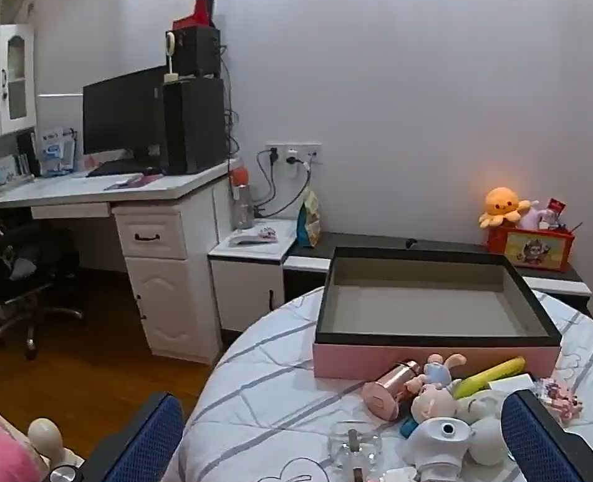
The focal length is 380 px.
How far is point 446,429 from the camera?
262 mm

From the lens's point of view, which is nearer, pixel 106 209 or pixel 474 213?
pixel 106 209

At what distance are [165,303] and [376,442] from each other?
1.24 m

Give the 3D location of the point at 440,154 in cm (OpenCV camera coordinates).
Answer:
(57.2, -36.0, 145.5)

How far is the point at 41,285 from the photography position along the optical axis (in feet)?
5.08

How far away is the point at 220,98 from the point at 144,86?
1.214 ft

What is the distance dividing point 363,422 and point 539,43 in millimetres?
1577

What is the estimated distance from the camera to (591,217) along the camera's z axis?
1330mm

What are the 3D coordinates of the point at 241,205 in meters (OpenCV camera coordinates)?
(-0.233, -0.153, 1.617)

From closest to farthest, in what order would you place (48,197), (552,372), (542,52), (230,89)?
(552,372)
(542,52)
(48,197)
(230,89)

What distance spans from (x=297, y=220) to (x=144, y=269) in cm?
62.1

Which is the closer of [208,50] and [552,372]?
[552,372]

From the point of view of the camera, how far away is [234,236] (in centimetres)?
155.3

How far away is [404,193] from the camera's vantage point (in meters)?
1.55

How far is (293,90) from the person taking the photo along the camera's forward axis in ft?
5.00

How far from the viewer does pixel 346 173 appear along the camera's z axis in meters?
1.59

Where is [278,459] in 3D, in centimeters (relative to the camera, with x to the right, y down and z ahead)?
(-2.0, 18.7, 29.5)

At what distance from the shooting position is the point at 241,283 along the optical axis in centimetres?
145.7

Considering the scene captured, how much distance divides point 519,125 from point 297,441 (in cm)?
149.4

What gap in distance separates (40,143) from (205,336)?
1.67 meters

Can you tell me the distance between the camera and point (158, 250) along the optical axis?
1316 millimetres

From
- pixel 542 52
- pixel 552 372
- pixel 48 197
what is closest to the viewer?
pixel 552 372
